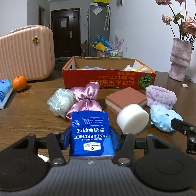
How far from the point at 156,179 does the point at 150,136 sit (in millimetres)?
60

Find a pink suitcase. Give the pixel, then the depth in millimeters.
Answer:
[22,52], 353 millimeters

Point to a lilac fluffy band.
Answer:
(160,96)

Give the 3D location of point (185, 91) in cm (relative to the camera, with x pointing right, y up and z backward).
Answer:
(42.8, 3.6, -42.7)

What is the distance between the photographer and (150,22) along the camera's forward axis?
38.92 inches

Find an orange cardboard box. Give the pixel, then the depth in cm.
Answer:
(108, 79), 37.2 cm

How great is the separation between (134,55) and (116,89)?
1.391 metres

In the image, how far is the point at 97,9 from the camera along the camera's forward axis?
7.406 feet

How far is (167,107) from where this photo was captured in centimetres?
27.8

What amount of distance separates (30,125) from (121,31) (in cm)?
220.5

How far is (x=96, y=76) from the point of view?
36.5 cm

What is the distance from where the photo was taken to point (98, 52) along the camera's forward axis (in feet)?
8.477

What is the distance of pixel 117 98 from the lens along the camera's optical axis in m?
0.280

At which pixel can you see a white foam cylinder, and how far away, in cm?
(133,118), 19.1 cm

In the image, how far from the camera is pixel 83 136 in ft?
0.424

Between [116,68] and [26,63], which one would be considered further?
[116,68]

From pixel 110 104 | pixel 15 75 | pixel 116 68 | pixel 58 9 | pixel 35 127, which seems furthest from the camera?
pixel 58 9

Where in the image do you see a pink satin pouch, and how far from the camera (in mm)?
[86, 101], 238 mm

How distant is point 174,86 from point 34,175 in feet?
1.943

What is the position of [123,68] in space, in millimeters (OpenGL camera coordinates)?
(136, 159, -585)

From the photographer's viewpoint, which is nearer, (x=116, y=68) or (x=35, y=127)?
(x=35, y=127)

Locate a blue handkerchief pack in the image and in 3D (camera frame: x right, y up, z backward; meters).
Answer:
[91,132], at (-0.008, -0.043, -0.134)

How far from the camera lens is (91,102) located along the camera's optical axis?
0.776 ft
